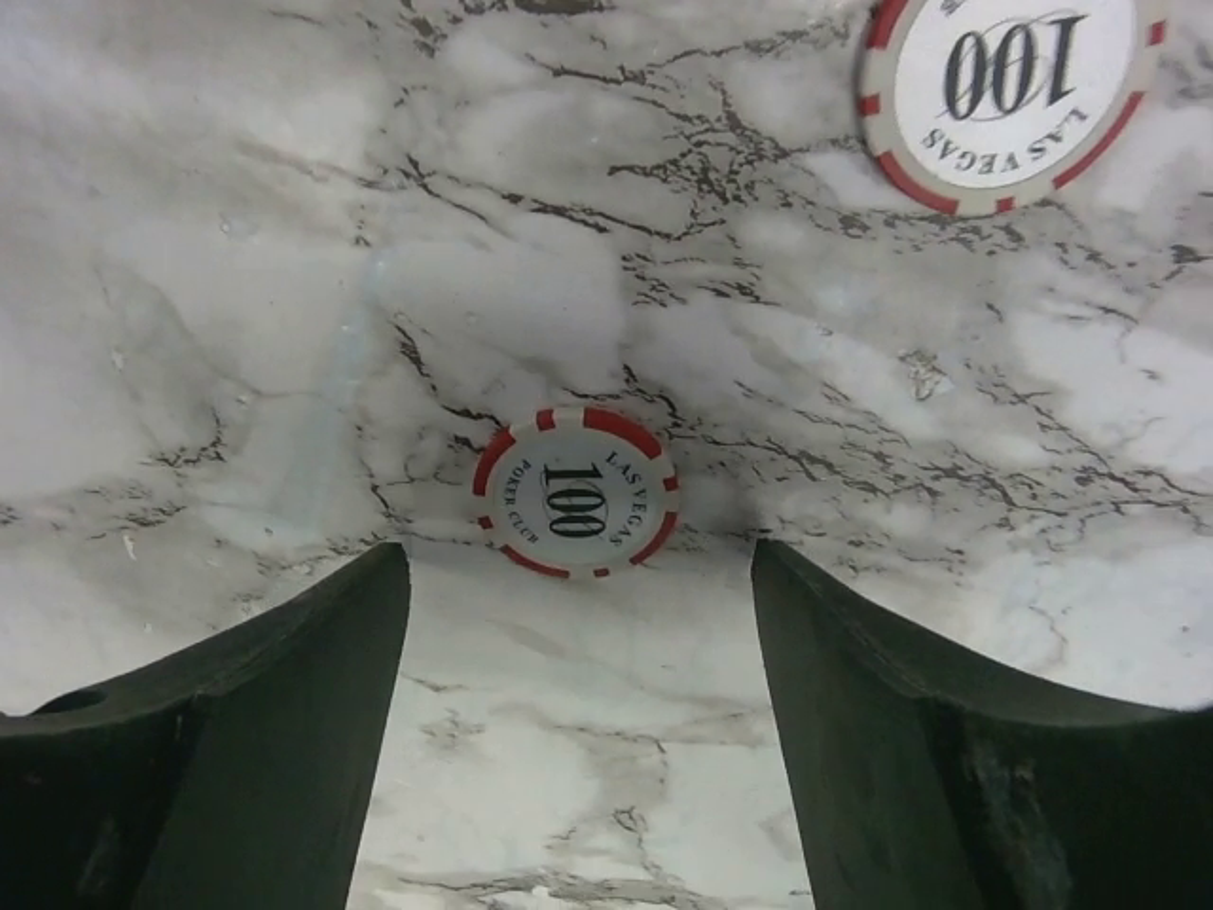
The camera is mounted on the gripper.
<question>Looking at the picture, what's the actual width of the red-and-white chip at (575, 488) in centimetres?</question>
<answer>4.0 centimetres</answer>
<question>What's the range from the camera to the red-and-white chip at (575, 488) in centimetres?</question>
<answer>14.6 centimetres</answer>
